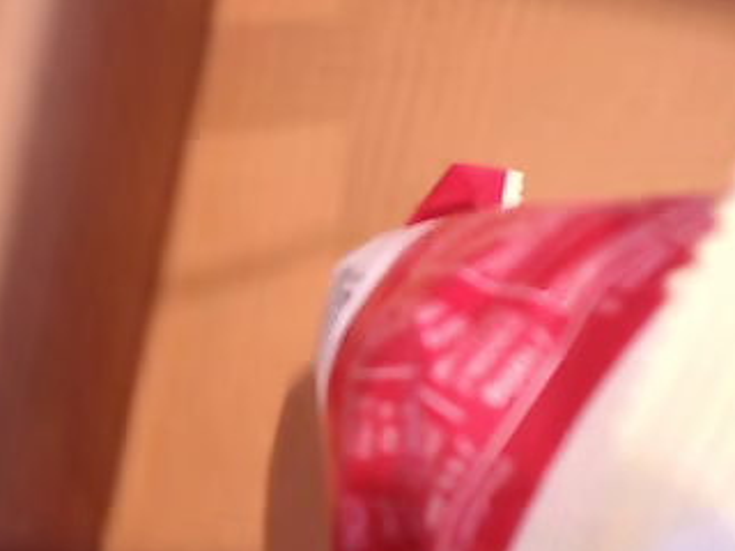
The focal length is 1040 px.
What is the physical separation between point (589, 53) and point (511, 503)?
138 mm

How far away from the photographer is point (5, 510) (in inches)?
5.87

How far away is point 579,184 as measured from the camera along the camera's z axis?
19.0 cm

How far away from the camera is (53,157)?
0.467 feet

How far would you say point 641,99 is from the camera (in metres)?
0.19

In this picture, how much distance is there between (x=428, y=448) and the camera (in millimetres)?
74

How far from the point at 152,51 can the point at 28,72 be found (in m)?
0.04

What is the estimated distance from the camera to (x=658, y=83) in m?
0.19

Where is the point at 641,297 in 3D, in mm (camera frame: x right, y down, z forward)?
(19, 1, 71)

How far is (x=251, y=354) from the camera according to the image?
193 millimetres

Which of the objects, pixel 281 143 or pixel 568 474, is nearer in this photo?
pixel 568 474

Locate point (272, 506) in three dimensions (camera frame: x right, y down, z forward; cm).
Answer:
(-1.8, 4.2, 19.0)

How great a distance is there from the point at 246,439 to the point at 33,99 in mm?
80

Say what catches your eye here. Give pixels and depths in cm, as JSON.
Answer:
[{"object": "bag", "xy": [490, 439], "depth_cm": 7.0}, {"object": "box floor", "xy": [283, 233], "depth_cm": 19.3}]

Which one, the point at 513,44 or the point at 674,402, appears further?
the point at 513,44

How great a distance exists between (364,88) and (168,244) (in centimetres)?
4.6

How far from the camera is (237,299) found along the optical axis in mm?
193

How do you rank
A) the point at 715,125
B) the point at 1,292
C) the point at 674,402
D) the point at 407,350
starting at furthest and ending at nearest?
the point at 715,125 > the point at 1,292 > the point at 407,350 > the point at 674,402
